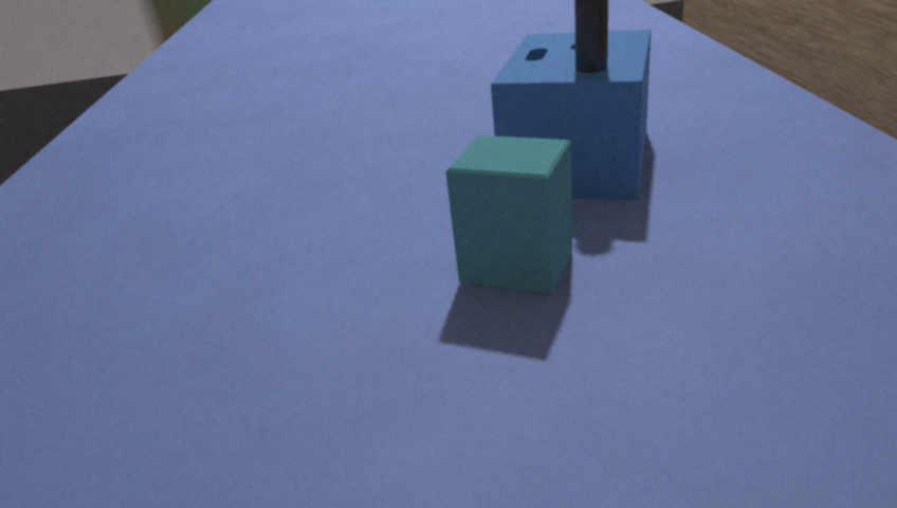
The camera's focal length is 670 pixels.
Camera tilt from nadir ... 59°
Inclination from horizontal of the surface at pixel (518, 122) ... 90°
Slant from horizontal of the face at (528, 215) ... 90°
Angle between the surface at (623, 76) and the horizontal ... 1°
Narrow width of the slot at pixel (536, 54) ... 10 mm
